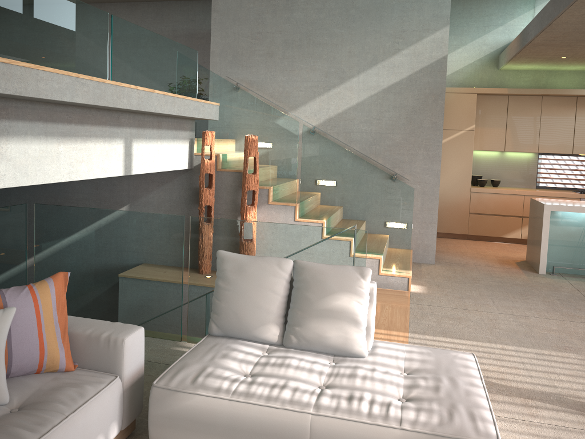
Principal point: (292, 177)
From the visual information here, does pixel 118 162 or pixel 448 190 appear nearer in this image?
pixel 118 162

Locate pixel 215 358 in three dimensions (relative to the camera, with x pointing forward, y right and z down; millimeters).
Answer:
(2676, -407, 962)

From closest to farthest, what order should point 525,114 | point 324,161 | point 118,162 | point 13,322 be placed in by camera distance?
point 13,322
point 118,162
point 324,161
point 525,114

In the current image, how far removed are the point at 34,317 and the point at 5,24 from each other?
1.80 meters

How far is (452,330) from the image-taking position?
4349 millimetres

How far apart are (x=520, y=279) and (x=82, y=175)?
200 inches

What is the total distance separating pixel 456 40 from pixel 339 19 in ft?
10.4

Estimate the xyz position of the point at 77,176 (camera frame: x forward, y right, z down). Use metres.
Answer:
(3.93, -1.67, -0.01)

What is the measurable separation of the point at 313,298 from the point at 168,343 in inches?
60.9

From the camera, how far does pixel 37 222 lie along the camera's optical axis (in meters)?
4.13

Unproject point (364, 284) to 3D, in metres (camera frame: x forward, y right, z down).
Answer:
(2.86, 0.41, 0.61)

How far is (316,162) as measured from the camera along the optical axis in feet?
18.7

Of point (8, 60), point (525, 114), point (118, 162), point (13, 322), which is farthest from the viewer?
point (525, 114)

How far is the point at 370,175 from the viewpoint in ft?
18.3

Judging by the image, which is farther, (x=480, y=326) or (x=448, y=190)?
(x=448, y=190)

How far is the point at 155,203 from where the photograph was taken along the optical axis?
6.12m

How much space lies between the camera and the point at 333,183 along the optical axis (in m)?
5.68

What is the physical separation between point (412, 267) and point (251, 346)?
4.04 m

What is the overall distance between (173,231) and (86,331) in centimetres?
135

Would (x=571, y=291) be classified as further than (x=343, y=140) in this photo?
No

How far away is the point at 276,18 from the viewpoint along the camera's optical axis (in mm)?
7068

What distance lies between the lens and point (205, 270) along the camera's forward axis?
3800 millimetres

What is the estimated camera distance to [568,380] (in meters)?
3.48
